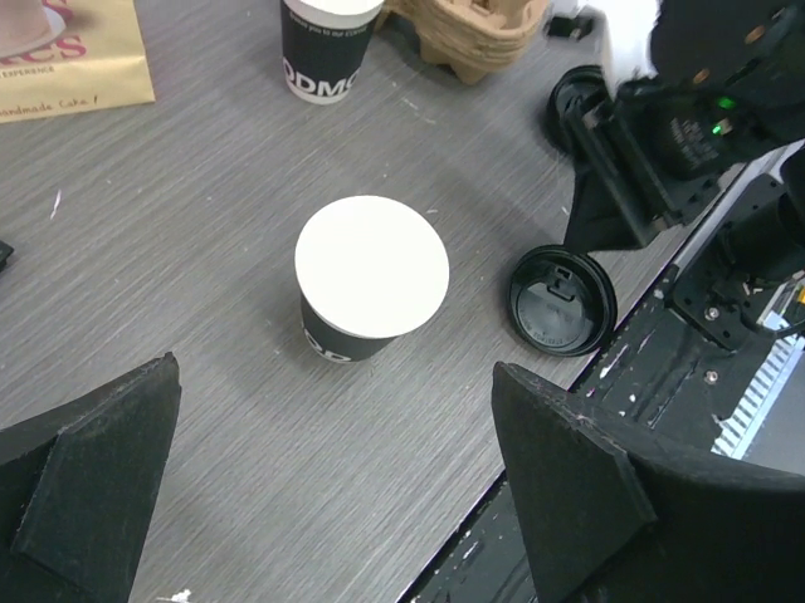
Q1. How much jaw opening does the black lid seen at column 564, row 302 require? No need to be exact.
A1. ~9 cm

Q2. Please estimate how far the cup seen at column 371, row 254 lies from the black lid seen at column 564, row 302. No need to be exact.
A2. ~21 cm

Q3. Which would the camera see as farther away: the black lid seen at column 564, row 302 or the cup seen at column 371, row 254?
A3. the black lid

